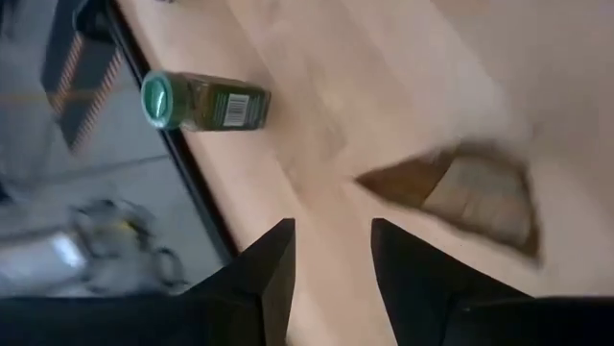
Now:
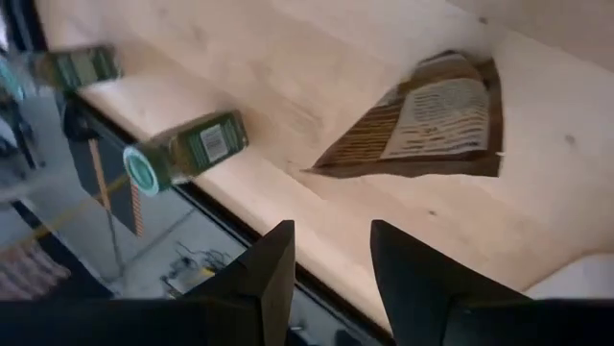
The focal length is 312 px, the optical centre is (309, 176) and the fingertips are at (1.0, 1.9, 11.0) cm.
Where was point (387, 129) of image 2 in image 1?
[429, 181]
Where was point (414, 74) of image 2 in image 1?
[459, 150]
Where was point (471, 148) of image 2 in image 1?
[508, 232]
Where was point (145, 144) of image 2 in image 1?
[175, 75]
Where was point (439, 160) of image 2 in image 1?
[476, 232]
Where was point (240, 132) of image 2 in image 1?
[262, 113]
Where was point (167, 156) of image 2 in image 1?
[191, 98]
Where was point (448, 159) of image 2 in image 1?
[485, 232]
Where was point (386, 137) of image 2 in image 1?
[427, 187]
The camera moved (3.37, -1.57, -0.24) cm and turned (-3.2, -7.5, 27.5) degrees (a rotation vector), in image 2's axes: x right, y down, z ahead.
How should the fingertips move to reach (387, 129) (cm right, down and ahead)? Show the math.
Same point in image 1: (429, 181)
Lens distortion: small
Without the rotation = (429, 181) rotated by (3.2, 7.5, -27.5) degrees = (461, 94)
Parallax in x = 461 − 387 = 74 px
Pixels from centre = 461 − 309 = 152 px
Depth = (focal length × move right − pixels from centre × move ahead) ÷ parallax = (312 × 3.37 − 152 × (-0.24)) ÷ 74 = (1051.44 − (-36.48)) ÷ 74 = 1087.92 ÷ 74 = 14.7 cm
Right of the camera = (x − centre x) × depth ÷ focal length = (387 − 309) × 14.7 ÷ 312 = 3.7 cm
Down from the camera = (y − centre y) × depth ÷ focal length = (129 − 176) × 14.7 ÷ 312 = -2.2 cm
From the fingertips = (right, down, depth) − fingertips = (3.7, -2.2, 14.7) − (1.0, 1.9, 11.0) = (2.7, -4.1, 3.7) cm
Between the fingers? no
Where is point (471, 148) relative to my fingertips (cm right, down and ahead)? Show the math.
Same point in image 1: (508, 232)
Lens distortion: small
Without the rotation = (508, 232) rotated by (3.2, 7.5, -27.5) degrees = (569, 101)
Parallax in x = 569 − 471 = 98 px
Pixels from centre = 569 − 309 = 260 px
Depth = (focal length × move right − pixels from centre × move ahead) ÷ parallax = (312 × 3.37 − 260 × (-0.24)) ÷ 98 = (1051.44 − (-62.4)) ÷ 98 = 1113.84 ÷ 98 = 11.4 cm
Right of the camera = (x − centre x) × depth ÷ focal length = (471 − 309) × 11.4 ÷ 312 = 5.9 cm
Down from the camera = (y − centre y) × depth ÷ focal length = (148 − 176) × 11.4 ÷ 312 = -1.0 cm
From the fingertips = (right, down, depth) − fingertips = (5.9, -1.0, 11.4) − (1.0, 1.9, 11.0) = (4.9, -2.9, 0.4) cm
Between the fingers? no
